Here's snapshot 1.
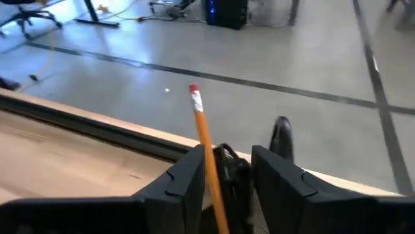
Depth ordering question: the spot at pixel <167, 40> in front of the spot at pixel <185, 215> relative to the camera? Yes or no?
no
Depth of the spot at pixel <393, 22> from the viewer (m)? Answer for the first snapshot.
2.67
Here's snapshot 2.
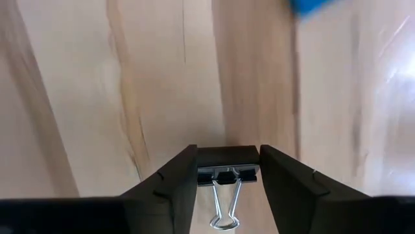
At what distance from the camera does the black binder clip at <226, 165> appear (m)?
0.10
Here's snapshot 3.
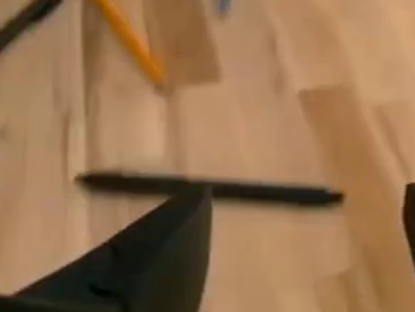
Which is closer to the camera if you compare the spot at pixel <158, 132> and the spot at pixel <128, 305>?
spot at pixel <128, 305>
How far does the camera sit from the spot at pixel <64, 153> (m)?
0.28
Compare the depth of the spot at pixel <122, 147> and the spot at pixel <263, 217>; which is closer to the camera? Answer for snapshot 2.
spot at pixel <122, 147>
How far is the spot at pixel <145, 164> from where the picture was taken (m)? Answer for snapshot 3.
0.27
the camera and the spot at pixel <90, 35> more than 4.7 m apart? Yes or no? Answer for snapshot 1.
no
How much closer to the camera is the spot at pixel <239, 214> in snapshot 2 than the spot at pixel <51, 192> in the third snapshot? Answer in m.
0.13
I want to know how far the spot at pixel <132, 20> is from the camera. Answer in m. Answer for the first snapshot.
3.00
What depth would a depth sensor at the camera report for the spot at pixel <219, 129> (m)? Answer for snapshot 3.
0.28
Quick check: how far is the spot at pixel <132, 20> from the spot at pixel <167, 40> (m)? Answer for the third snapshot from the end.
0.90
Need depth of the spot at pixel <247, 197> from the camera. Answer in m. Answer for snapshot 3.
0.25
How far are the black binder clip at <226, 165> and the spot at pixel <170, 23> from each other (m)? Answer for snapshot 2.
0.07
